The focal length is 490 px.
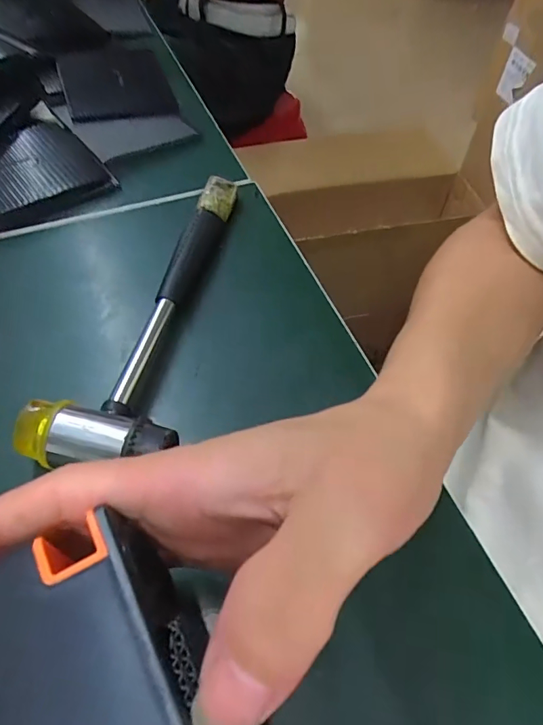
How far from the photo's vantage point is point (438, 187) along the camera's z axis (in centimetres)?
93.6

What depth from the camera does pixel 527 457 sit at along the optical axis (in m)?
0.375

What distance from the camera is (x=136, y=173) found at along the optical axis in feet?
1.325

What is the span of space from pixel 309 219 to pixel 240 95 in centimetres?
31.6

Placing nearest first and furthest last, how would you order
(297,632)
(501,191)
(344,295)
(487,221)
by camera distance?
(297,632) < (501,191) < (487,221) < (344,295)

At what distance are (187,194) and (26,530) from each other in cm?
32.1

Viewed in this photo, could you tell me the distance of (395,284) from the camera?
0.650m

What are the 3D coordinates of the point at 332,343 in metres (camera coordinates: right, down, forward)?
(0.040, -0.012, 0.322)

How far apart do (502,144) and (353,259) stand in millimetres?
320

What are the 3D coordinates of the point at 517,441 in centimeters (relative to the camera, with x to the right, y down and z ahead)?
(19.2, 6.1, 37.9)

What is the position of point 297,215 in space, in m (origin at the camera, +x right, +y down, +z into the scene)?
(0.049, -0.278, 0.924)

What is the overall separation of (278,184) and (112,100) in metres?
0.650

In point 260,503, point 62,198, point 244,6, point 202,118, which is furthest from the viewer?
point 244,6

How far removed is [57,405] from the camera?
0.843ft

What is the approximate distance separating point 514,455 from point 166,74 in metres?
0.482

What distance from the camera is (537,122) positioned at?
0.282 m

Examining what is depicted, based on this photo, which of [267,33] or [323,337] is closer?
[323,337]

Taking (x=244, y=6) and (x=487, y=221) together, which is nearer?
(x=487, y=221)

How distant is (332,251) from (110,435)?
43.0cm

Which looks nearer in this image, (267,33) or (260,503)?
(260,503)

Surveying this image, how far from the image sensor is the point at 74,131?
427 mm

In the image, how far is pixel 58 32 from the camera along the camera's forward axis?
1.578 ft

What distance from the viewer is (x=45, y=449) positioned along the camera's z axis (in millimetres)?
247
